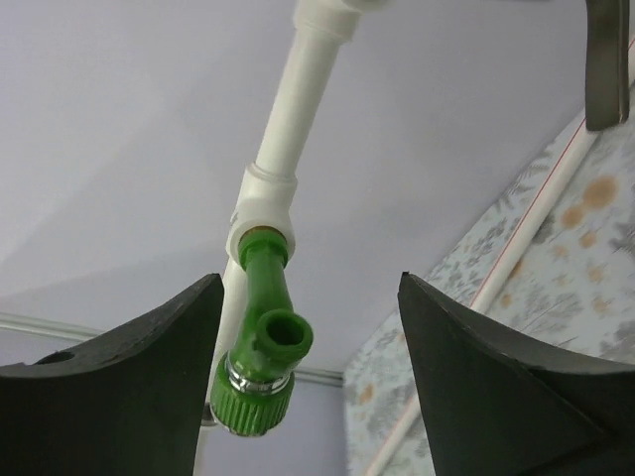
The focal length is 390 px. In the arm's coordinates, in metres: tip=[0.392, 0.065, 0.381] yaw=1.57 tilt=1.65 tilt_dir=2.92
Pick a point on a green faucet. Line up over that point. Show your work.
Green faucet: at (263, 347)
Spot straight below the gripper: right of the picture
Error right in the picture ≈ -0.015 m
Error up in the picture ≈ -0.021 m
Picture right, in the arm's axes = (cos(yaw), sin(yaw)) = (cos(1.57), sin(1.57)) = (0.001, 1.000)
Picture up, in the arm's axes = (-sin(yaw), cos(yaw)) = (-1.000, 0.001)
Move = error right * picture right + error up * picture up = -0.015 * (0.001, 1.000) + (-0.021) * (-1.000, 0.001) = (0.021, -0.015) m
Goal = tip + move = (0.392, 0.065) + (0.021, -0.015) = (0.413, 0.050) m
Length of the move = sqrt(0.021^2 + (-0.015)^2) = 0.026 m
Lined up before moving (within 0.02 m)? 0.026 >= 0.02, so no
